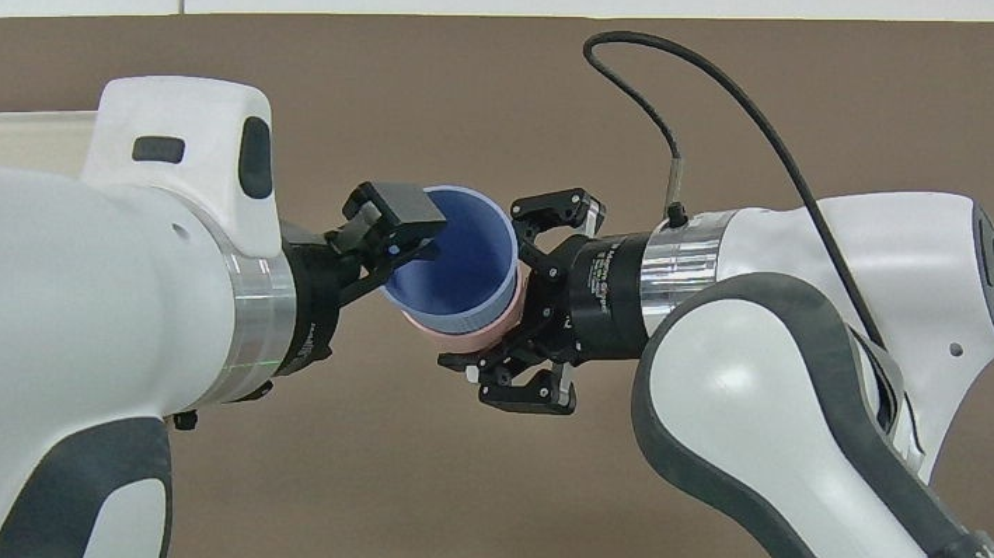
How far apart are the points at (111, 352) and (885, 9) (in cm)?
83.1
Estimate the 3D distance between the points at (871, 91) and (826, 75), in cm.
4.5
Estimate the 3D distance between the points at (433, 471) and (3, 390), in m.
0.60
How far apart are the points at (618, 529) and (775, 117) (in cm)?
40.4
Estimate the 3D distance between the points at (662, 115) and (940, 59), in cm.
26.5
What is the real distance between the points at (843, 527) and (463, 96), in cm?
66.8
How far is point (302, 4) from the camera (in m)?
0.90
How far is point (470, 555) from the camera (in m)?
0.84
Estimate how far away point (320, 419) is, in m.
0.86
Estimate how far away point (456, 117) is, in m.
0.89
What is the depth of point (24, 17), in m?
0.90
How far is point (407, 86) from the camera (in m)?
0.89
